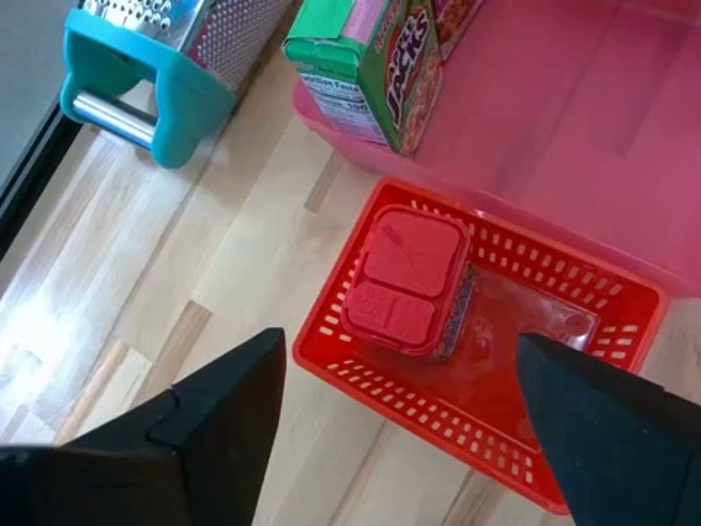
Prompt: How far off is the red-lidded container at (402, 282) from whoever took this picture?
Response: 21.5 centimeters.

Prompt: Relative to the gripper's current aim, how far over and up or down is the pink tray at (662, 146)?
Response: Right by 17.0 centimeters / up by 2.8 centimeters.

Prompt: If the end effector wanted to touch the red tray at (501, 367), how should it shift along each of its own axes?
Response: Right by 7.2 centimeters / down by 9.3 centimeters / forward by 14.2 centimeters.

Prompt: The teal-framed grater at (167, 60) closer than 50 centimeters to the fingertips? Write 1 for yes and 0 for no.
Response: 1

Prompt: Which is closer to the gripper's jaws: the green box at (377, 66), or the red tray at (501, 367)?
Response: The green box.

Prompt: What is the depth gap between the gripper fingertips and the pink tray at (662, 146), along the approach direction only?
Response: 19.1 centimeters.

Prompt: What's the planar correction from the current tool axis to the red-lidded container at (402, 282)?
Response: Right by 0.9 centimeters / down by 2.5 centimeters.

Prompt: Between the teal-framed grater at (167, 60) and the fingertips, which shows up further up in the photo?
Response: The teal-framed grater at (167, 60).

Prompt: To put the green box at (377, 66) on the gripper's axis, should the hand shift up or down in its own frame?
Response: Up.

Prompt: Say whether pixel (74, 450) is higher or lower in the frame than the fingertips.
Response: Lower.

